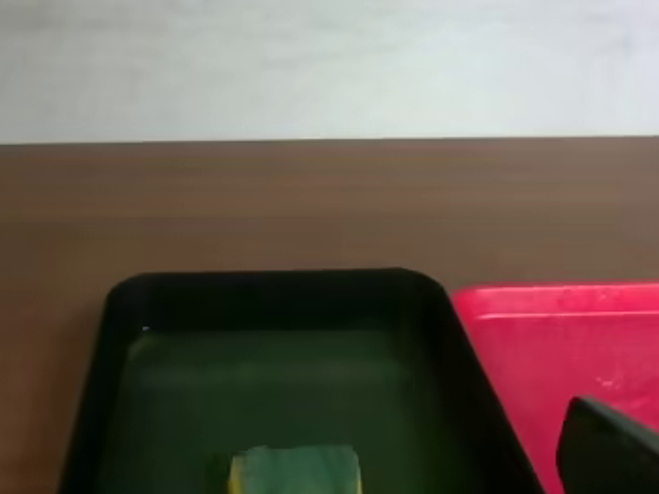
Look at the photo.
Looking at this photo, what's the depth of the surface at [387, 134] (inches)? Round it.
~26 in
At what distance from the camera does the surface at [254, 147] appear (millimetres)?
~608 mm
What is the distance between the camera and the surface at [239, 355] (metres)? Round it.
~0.35 m
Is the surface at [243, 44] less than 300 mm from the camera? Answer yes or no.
No
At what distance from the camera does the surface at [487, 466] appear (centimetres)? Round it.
~29 cm
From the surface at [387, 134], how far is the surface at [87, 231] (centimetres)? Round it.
~33 cm
